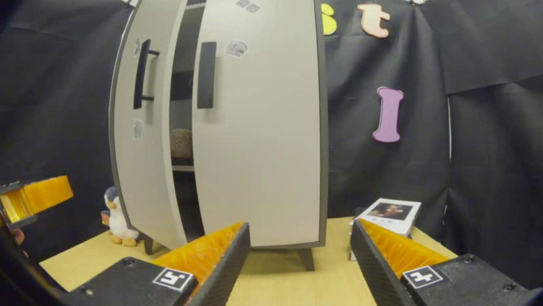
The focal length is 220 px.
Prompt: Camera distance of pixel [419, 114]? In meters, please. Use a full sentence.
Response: From the look of it, pixel [419, 114] is 0.872 meters from the camera.

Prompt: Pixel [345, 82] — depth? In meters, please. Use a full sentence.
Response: Seen from the camera, pixel [345, 82] lies at a depth of 0.923 meters.

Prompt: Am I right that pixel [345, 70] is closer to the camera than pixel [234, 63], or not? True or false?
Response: false

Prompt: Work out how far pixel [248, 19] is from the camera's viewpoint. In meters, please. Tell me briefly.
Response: The picture puts pixel [248, 19] at a depth of 0.377 meters.

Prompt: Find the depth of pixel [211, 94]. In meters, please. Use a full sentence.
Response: From the look of it, pixel [211, 94] is 0.379 meters from the camera.

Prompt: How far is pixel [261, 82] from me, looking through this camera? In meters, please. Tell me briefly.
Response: The camera sees pixel [261, 82] at a depth of 0.399 meters.

